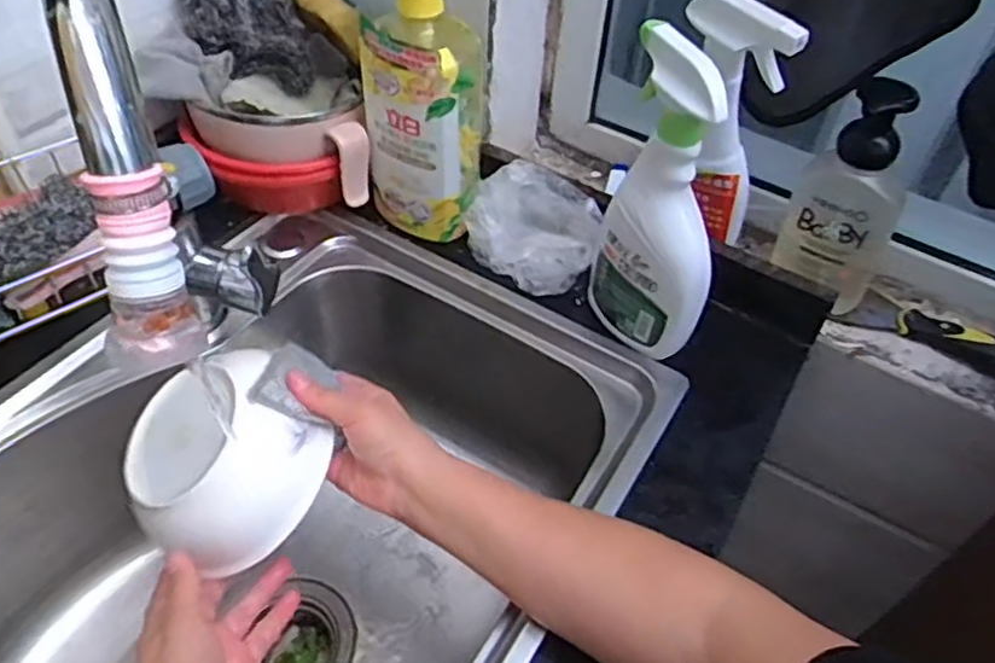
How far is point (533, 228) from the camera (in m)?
0.652
